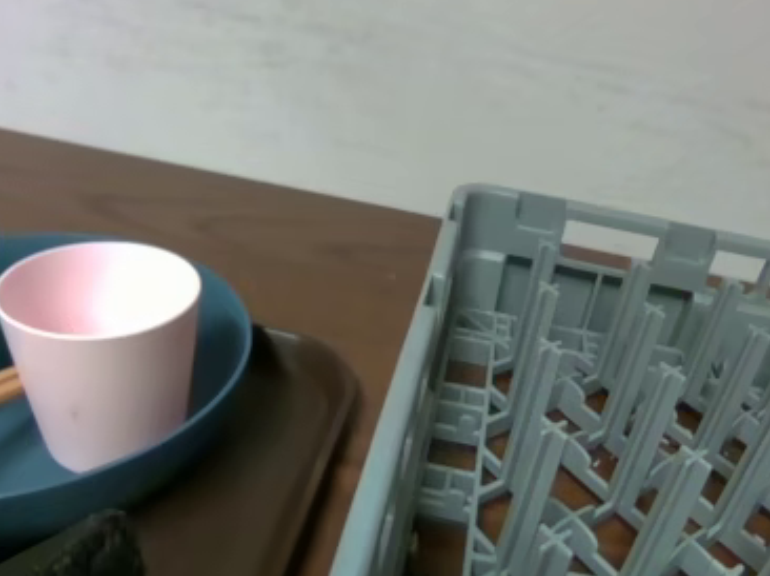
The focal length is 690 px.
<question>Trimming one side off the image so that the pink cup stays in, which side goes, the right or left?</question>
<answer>right</answer>
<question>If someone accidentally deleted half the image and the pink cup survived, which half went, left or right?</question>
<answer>right</answer>
